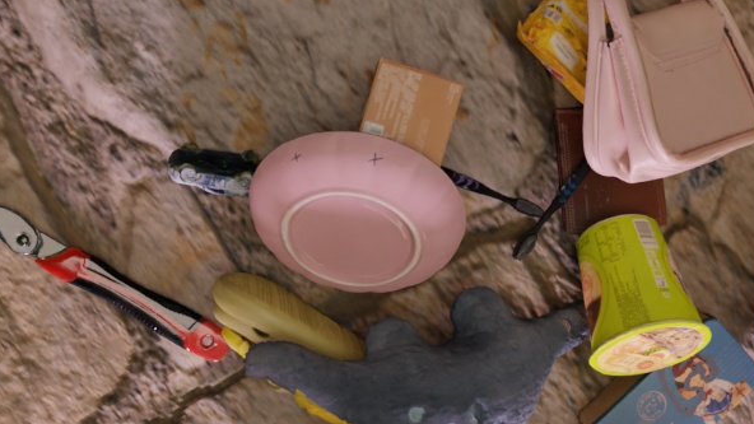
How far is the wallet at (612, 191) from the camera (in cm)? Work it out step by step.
Edge pixels: (579, 107), (579, 235)
Actual size ≈ 12.2 cm
Size in pixels = 235 - 107 = 128 px
Focal length ≈ 1170 px
Distance from the camera = focal length · actual size / size in pixels = 1170 · 12.2 / 128 = 111.5 cm
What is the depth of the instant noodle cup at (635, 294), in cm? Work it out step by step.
Edge pixels: (641, 214), (641, 375)
Actual size ≈ 14.8 cm
Size in pixels = 375 - 214 = 161 px
Distance from the camera = focal length · actual size / size in pixels = 1170 · 14.8 / 161 = 107.6 cm
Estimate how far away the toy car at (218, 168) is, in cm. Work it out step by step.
Edge pixels: (167, 163), (254, 173)
Actual size ≈ 7.9 cm
Size in pixels = √((254 - 167)² + (173 - 163)²) = 88 px
Distance from the camera = focal length · actual size / size in pixels = 1170 · 7.9 / 88 = 105.0 cm
